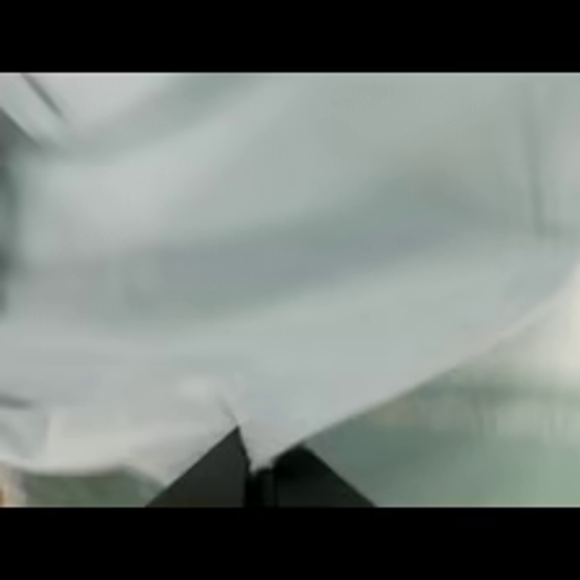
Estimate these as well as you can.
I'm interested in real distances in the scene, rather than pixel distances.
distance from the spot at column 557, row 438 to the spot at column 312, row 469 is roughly eight inches
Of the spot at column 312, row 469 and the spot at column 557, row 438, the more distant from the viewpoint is the spot at column 557, row 438.
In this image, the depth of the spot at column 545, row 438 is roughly twelve inches.
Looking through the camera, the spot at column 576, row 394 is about twelve inches away.
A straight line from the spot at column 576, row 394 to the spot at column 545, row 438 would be one inch long.
